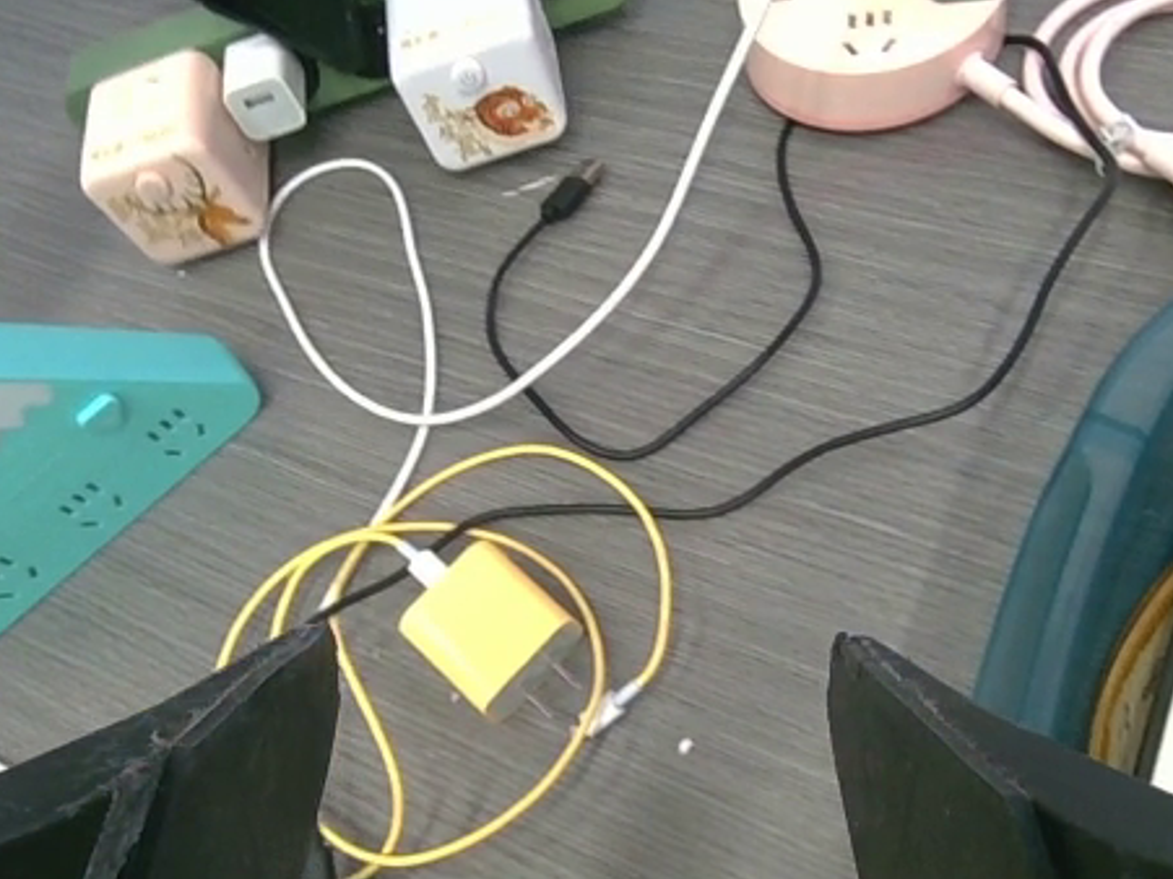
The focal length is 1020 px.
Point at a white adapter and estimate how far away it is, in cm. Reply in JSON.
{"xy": [263, 79], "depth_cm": 40.0}
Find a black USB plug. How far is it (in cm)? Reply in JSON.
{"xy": [576, 188], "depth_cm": 40.4}
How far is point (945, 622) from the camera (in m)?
0.319
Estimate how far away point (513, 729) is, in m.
0.338
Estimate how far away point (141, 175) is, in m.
0.394
